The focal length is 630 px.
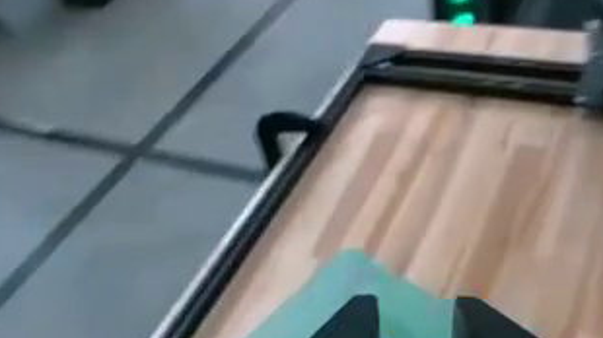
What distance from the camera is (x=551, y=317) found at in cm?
57.7

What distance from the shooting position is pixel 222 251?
2.373 ft

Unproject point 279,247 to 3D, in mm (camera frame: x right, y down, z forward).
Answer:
(-24, 92, 729)

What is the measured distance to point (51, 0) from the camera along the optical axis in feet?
12.271

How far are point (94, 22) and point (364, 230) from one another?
3.036m

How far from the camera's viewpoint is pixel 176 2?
3420 mm

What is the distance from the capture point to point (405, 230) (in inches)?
27.72

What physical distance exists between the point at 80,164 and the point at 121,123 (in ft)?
0.837

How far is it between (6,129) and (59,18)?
38.66 inches

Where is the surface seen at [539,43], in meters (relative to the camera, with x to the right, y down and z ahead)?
(0.350, -0.184, 0.907)

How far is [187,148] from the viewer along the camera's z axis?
242.8 cm

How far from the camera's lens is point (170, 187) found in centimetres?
226.6

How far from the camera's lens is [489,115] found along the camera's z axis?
826 mm

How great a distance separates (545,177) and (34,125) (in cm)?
248.6

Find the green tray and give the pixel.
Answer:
(323, 302)

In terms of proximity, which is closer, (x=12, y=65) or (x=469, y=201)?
(x=469, y=201)

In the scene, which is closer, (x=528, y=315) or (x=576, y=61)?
(x=528, y=315)

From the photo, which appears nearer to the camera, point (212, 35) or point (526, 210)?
point (526, 210)
